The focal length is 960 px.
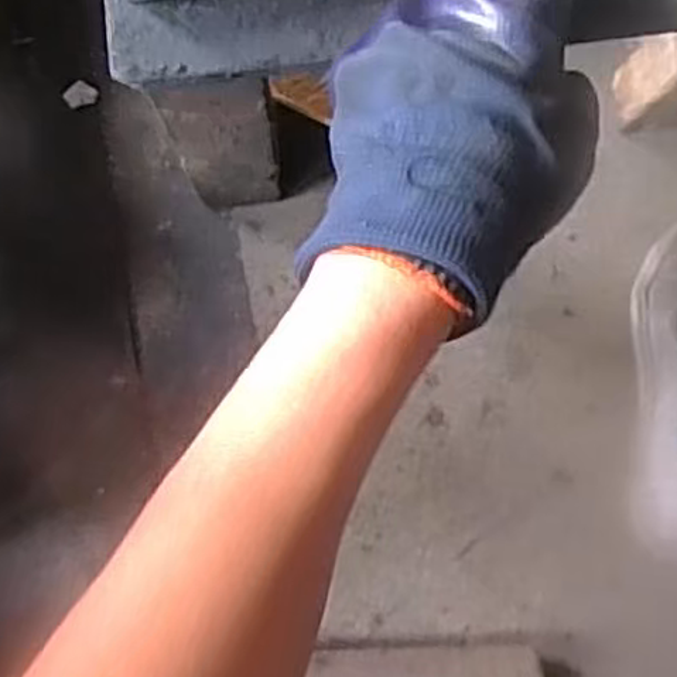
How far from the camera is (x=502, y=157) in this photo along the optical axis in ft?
1.058

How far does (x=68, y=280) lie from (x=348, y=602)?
30.4cm

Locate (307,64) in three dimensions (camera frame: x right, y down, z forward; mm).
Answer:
(-13, -113, 389)

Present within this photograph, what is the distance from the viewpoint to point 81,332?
2.305 feet

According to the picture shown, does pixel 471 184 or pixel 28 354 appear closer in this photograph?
pixel 471 184

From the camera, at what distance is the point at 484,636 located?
700 mm

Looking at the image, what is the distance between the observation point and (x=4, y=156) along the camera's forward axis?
2.188ft

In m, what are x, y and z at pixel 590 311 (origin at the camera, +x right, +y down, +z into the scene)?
(0.170, -0.021, 0.700)

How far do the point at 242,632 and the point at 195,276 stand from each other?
0.440m

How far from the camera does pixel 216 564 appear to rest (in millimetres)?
276

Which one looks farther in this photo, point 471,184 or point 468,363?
point 468,363

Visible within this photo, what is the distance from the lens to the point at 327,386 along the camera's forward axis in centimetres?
29.9

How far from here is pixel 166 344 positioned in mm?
689

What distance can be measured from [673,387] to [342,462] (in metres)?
0.405

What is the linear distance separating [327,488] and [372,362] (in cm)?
4.1

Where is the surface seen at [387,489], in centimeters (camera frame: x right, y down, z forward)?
(3.1, 10.3, 69.7)

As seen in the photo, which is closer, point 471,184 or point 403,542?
point 471,184

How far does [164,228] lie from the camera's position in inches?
26.85

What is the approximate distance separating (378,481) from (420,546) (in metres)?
0.053

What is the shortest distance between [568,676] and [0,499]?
406 mm

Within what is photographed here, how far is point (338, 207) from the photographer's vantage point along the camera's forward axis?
0.332m
